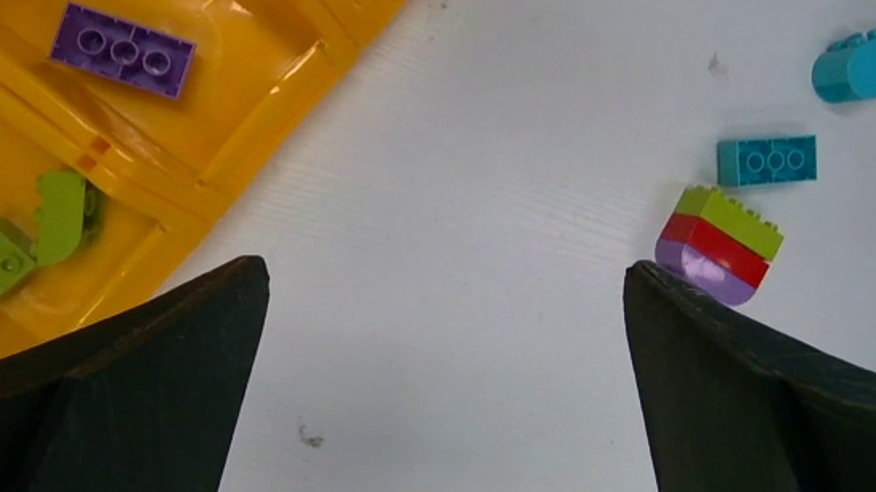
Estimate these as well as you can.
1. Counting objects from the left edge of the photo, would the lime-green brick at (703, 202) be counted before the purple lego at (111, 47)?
No
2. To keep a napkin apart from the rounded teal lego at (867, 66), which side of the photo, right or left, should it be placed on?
Left
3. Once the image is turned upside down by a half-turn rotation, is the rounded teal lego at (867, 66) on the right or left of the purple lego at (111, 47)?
Left
